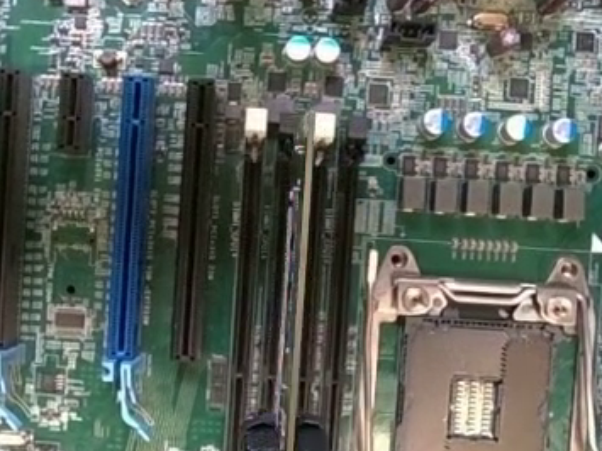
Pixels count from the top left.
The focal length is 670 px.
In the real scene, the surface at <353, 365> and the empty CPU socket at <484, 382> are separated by 4 cm, point to point.
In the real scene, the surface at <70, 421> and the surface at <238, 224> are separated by 9 cm, point to point.
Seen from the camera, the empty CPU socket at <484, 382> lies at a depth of 22 cm.
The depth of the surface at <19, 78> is 20 cm.
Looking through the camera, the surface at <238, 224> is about 22 cm away.
